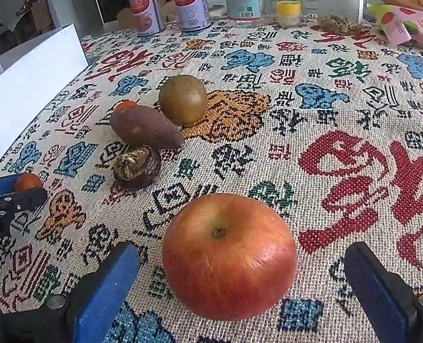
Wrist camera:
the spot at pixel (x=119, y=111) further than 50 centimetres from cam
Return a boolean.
False
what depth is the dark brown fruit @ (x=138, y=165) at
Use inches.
8 inches.
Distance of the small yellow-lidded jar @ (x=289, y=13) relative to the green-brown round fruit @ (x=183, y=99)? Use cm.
33 centimetres.
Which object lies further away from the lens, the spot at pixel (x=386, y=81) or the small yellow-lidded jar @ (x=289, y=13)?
The small yellow-lidded jar @ (x=289, y=13).
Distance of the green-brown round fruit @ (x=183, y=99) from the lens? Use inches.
10 inches.
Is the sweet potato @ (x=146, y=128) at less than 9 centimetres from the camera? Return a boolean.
False
